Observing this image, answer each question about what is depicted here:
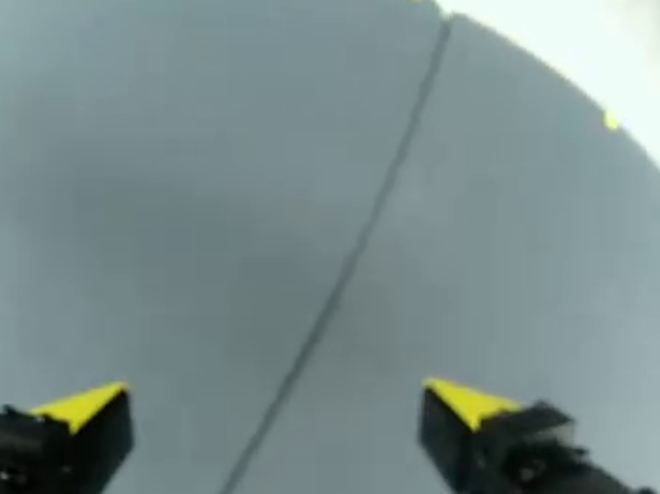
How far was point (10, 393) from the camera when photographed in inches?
10.47

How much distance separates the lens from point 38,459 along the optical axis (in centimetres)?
6.0

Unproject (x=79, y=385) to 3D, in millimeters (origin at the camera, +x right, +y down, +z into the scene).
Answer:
(-209, 122, 278)

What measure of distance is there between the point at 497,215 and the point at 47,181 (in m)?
0.395

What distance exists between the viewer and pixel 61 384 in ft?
0.904

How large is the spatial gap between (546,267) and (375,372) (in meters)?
0.191

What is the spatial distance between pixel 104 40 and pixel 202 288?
9.66 inches

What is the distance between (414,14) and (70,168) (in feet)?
1.129

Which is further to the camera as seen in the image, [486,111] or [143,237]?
[486,111]

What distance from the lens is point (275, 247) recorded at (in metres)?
0.307

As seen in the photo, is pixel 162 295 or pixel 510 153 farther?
pixel 510 153

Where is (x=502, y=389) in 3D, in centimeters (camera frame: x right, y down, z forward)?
(16.6, 13.2, 33.6)

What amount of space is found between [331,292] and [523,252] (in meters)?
0.183

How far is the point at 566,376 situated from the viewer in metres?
0.349

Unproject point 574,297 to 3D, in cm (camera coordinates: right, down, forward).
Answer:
(25.0, 5.1, 35.1)

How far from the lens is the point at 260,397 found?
0.302 metres

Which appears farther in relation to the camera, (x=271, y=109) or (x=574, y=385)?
(x=574, y=385)

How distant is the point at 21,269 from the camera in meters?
0.273

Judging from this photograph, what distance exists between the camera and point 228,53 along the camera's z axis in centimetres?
30.5

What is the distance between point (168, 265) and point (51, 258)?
10.8 cm

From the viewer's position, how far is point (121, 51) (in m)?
0.290
